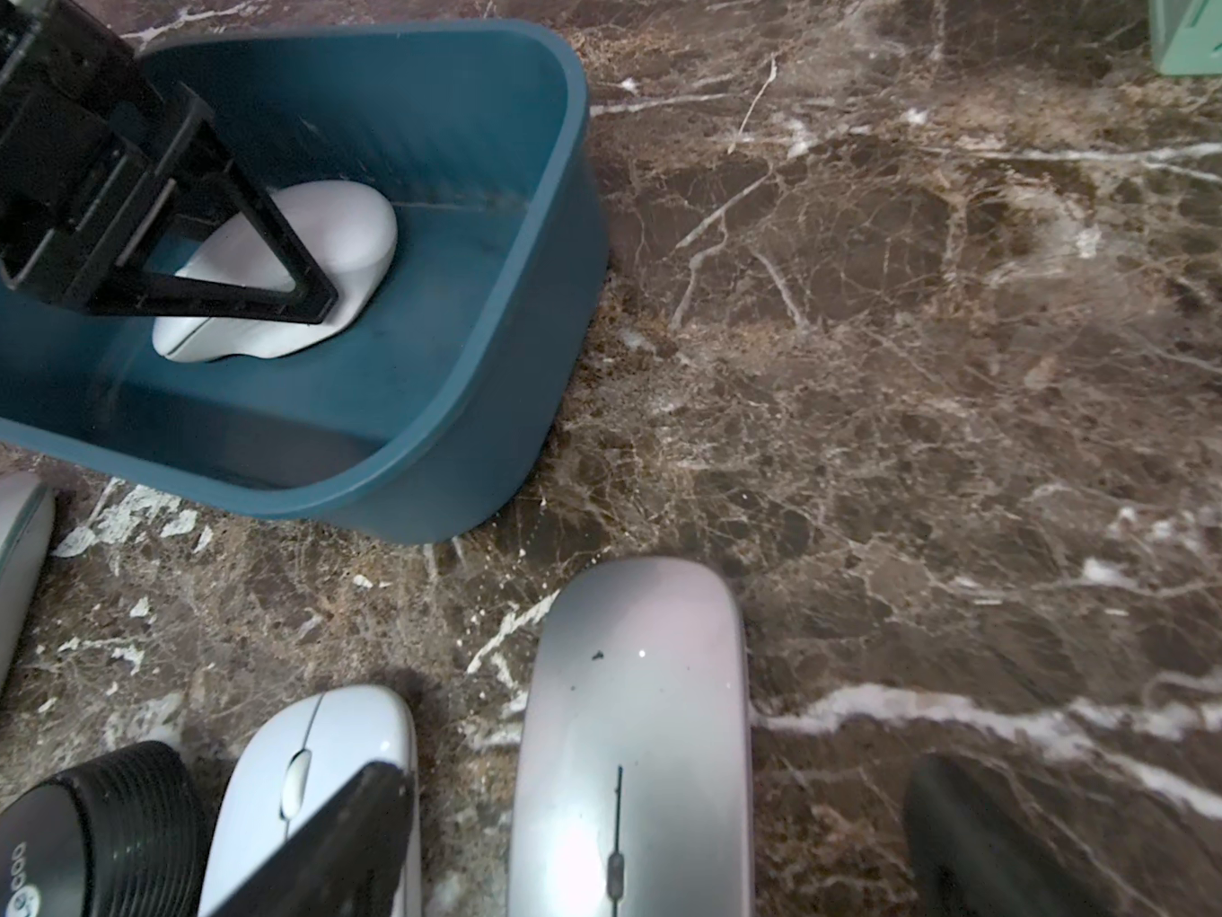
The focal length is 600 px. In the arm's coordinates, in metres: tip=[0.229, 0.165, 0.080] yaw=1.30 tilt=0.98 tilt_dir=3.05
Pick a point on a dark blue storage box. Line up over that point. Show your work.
Dark blue storage box: at (370, 418)
Spot straight below the gripper: (702, 798)
Offset right in the picture ≈ -0.127 m
Offset up in the picture ≈ 0.117 m
Picture right, in the arm's axes = (cos(yaw), sin(yaw)) = (cos(1.30), sin(1.30)) = (0.267, 0.964)
Picture up, in the arm's axes = (-sin(yaw), cos(yaw)) = (-0.964, 0.267)
Move = offset right * picture right + offset up * picture up = -0.127 * (0.267, 0.964) + 0.117 * (-0.964, 0.267) = (-0.147, -0.091) m
New position = tip + move = (0.229, 0.165) + (-0.147, -0.091) = (0.082, 0.074) m
Length of the move = sqrt((-0.147)^2 + (-0.091)^2) = 0.173 m
Lined up before the move (within 0.02 m)? 0.173 >= 0.02, so no
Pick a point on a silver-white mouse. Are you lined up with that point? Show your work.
Silver-white mouse: at (628, 909)
Spot straight below the gripper: (702, 798)
Offset right in the picture ≈ -0.017 m
Offset up in the picture ≈ -0.019 m
Picture right, in the arm's axes = (cos(yaw), sin(yaw)) = (cos(1.30), sin(1.30)) = (0.267, 0.964)
Picture up, in the arm's axes = (-sin(yaw), cos(yaw)) = (-0.964, 0.267)
Move = offset right * picture right + offset up * picture up = -0.017 * (0.267, 0.964) + (-0.019) * (-0.964, 0.267) = (0.014, -0.021) m
New position = tip + move = (0.229, 0.165) + (0.014, -0.021) = (0.243, 0.144) m
Length of the move = sqrt(0.014^2 + (-0.021)^2) = 0.025 m
Lined up (within 0.02 m)? 0.025 >= 0.02, so no
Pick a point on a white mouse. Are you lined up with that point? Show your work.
White mouse: at (340, 216)
Spot straight below the gripper: (702, 798)
Offset right in the picture ≈ -0.145 m
Offset up in the picture ≈ 0.196 m
Picture right, in the arm's axes = (cos(yaw), sin(yaw)) = (cos(1.30), sin(1.30)) = (0.267, 0.964)
Picture up, in the arm's axes = (-sin(yaw), cos(yaw)) = (-0.964, 0.267)
Move = offset right * picture right + offset up * picture up = -0.145 * (0.267, 0.964) + 0.196 * (-0.964, 0.267) = (-0.228, -0.087) m
New position = tip + move = (0.229, 0.165) + (-0.228, -0.087) = (0.001, 0.078) m
Length of the move = sqrt((-0.228)^2 + (-0.087)^2) = 0.244 m
Lined up (within 0.02 m)? 0.244 >= 0.02, so no
